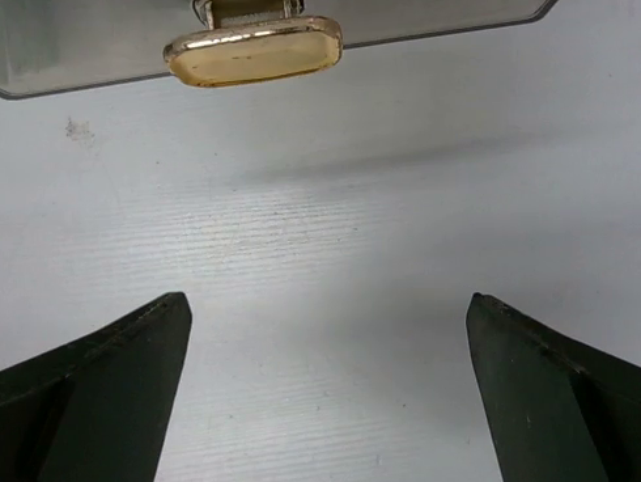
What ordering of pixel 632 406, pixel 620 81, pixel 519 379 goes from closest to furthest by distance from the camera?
pixel 632 406
pixel 519 379
pixel 620 81

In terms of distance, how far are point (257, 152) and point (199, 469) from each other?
7.67 inches

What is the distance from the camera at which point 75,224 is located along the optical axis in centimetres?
32.0

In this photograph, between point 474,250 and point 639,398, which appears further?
point 474,250

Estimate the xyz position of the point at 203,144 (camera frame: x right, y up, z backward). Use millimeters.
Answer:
(-72, 59, -317)

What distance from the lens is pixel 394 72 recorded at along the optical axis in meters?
0.312

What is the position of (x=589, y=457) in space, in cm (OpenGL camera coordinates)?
(4.1, -3.3, -7.8)

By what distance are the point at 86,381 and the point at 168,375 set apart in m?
0.044

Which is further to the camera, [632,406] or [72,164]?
[72,164]

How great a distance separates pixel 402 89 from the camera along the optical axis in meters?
0.312

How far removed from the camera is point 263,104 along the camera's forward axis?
1.036 feet

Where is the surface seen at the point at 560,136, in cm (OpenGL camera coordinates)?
(14.5, 6.3, -30.7)

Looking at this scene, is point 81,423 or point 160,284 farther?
point 160,284

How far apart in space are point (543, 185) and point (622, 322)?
9.3 centimetres

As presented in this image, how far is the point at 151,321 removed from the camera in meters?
0.120

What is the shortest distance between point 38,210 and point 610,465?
0.334m

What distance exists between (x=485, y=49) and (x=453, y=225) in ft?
0.360

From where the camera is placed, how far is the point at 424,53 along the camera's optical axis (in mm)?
311

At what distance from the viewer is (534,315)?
305 millimetres

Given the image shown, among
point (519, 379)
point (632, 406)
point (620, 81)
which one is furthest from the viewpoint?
point (620, 81)

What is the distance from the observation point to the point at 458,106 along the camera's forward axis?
31.0cm

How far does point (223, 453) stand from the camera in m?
0.312
